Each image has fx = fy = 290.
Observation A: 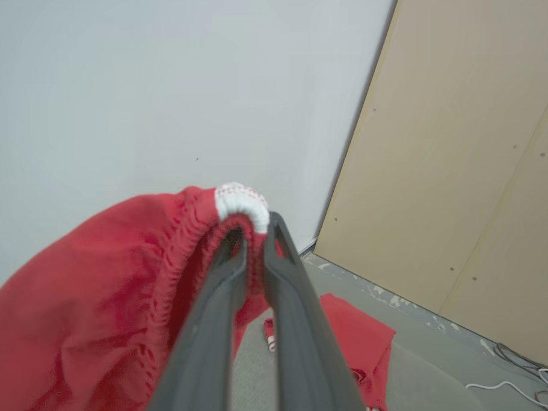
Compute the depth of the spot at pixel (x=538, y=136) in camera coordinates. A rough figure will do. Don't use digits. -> thirty-three inches
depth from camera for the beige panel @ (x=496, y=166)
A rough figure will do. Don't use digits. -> thirty-five inches
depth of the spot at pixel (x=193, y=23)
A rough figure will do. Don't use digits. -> eighteen inches
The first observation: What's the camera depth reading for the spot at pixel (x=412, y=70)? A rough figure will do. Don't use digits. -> thirty-eight inches
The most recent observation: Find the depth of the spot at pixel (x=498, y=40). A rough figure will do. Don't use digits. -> thirty-three inches
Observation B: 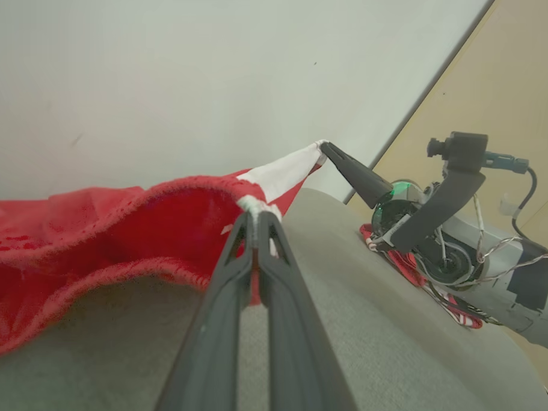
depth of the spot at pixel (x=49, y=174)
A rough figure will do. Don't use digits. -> eleven inches
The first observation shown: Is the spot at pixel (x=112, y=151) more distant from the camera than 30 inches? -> no
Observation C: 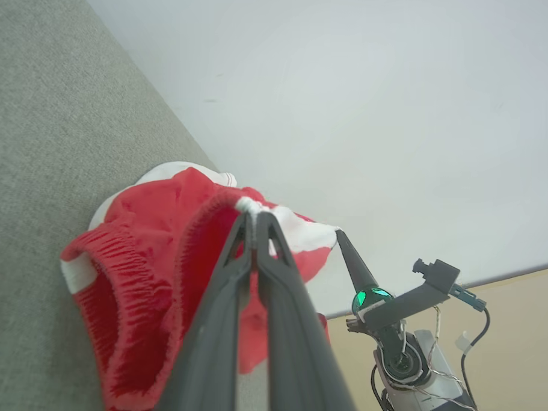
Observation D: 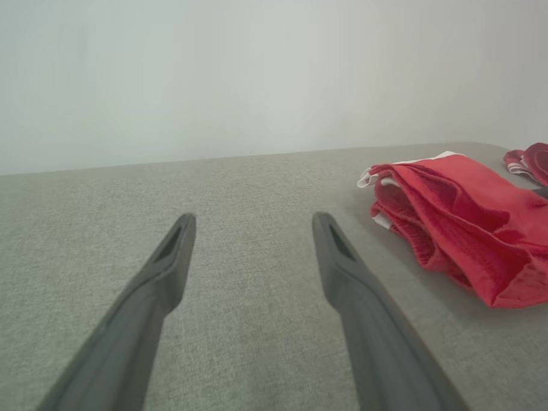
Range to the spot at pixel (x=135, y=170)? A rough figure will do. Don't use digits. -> thirteen inches
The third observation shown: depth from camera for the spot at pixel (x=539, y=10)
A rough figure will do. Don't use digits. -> eighteen inches
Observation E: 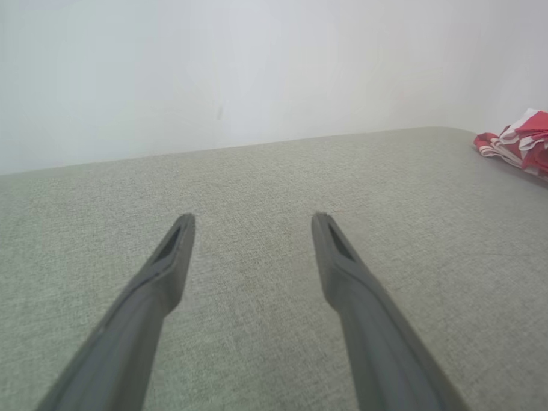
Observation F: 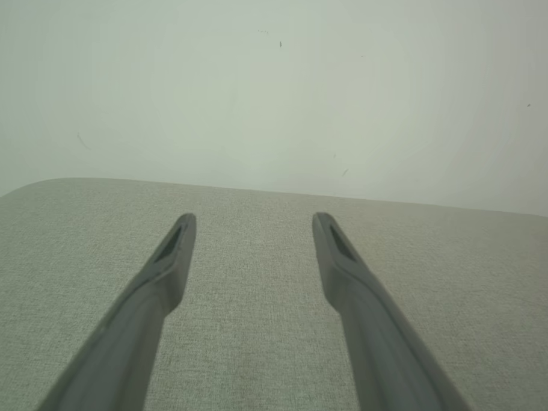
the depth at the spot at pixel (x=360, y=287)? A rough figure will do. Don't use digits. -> three inches
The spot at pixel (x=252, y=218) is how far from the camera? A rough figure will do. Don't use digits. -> sixteen inches
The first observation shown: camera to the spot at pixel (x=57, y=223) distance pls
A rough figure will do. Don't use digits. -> fifteen inches
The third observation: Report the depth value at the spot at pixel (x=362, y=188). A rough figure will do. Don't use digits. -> twenty-eight inches
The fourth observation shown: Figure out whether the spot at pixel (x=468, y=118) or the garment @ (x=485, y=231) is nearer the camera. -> the garment @ (x=485, y=231)
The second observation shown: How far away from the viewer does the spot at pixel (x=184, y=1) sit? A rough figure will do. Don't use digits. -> twelve inches
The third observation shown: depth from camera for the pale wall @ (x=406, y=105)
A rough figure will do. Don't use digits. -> twenty-two inches
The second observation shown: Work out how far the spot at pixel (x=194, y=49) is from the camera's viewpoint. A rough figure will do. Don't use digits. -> thirteen inches
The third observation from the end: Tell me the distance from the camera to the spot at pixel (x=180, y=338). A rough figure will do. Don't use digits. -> six inches
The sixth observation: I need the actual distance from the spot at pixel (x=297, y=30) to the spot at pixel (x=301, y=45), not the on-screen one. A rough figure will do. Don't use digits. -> one inch
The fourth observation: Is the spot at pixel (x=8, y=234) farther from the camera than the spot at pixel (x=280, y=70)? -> no
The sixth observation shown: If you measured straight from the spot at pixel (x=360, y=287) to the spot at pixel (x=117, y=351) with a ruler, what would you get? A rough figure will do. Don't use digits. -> two inches
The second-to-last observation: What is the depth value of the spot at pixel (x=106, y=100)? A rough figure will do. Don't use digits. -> sixteen inches
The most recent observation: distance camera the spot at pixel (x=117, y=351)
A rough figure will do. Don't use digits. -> two inches
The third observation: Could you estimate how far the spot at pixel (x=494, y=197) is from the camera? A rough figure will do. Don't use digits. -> thirty-one inches
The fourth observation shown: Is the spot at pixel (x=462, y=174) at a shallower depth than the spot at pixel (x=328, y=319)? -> no
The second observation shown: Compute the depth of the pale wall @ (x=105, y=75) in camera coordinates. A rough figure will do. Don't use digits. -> eleven inches
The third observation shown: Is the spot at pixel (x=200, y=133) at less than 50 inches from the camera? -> yes
